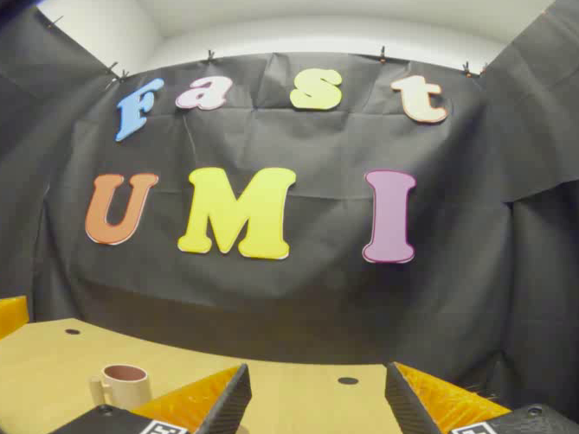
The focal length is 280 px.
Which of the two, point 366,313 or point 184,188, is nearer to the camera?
point 366,313

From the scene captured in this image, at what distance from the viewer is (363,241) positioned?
2.437ft

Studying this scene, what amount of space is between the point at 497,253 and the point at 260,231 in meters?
0.70

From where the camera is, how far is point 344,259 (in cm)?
73.8

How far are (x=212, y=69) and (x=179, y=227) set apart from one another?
3.104ft

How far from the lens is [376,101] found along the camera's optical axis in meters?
0.95

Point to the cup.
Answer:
(123, 386)

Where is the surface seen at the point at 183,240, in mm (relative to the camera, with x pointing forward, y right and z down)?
(841, -339, 79)

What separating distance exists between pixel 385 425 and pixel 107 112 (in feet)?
6.20

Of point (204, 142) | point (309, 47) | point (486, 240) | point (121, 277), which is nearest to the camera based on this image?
point (486, 240)

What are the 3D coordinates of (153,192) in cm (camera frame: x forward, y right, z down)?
(93.5, -50.3, -11.3)

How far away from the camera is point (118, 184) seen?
38.79 inches

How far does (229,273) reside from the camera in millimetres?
781

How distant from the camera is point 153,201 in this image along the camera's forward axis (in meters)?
0.92

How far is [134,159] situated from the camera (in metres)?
1.02

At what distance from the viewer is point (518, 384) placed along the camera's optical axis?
1.303 feet

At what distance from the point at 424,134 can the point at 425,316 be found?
2.196 ft

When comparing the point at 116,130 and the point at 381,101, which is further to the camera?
the point at 116,130
